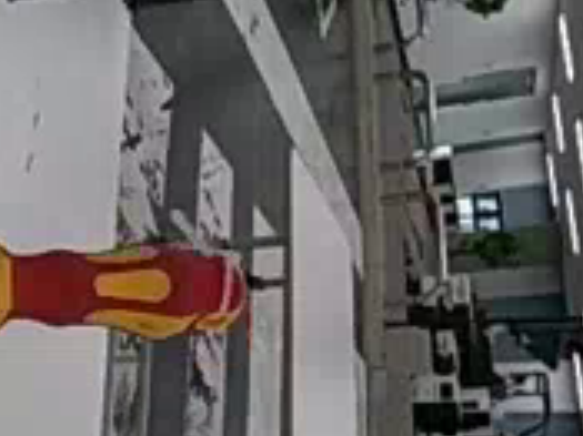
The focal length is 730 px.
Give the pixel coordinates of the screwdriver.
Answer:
[98,287]

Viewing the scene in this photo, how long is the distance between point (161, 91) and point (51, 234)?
233.2 cm

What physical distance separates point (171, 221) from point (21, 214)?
7.328 feet

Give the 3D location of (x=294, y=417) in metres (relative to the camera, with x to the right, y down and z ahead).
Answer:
(0.003, 0.334, 1.204)

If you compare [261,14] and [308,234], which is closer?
[308,234]

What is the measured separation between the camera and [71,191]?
57.9 centimetres

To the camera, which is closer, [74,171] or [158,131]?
[74,171]

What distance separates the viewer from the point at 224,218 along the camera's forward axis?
3.349 m

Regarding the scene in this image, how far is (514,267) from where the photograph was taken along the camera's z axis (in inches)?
496.26

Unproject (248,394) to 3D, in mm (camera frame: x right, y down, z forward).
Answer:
(-207, 824, 3341)

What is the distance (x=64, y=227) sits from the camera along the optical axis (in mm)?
563

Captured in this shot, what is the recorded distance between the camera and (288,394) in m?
1.217

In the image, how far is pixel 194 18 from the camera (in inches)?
129.30

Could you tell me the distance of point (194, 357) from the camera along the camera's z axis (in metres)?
2.765

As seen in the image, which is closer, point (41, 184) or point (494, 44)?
point (41, 184)

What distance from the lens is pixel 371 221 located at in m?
7.248

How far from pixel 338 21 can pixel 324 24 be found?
72.6 cm

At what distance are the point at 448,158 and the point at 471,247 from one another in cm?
158.6
